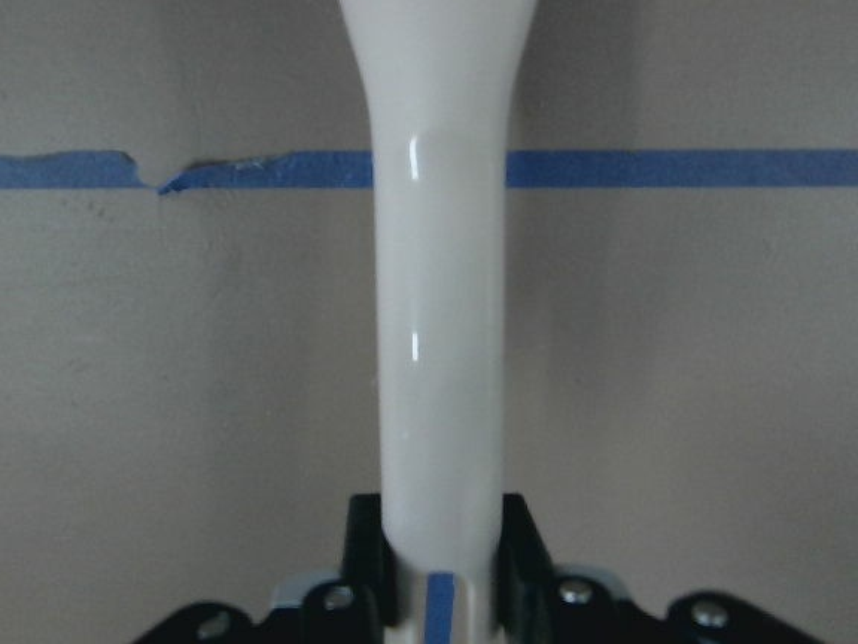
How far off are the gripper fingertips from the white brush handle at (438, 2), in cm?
11.5 cm
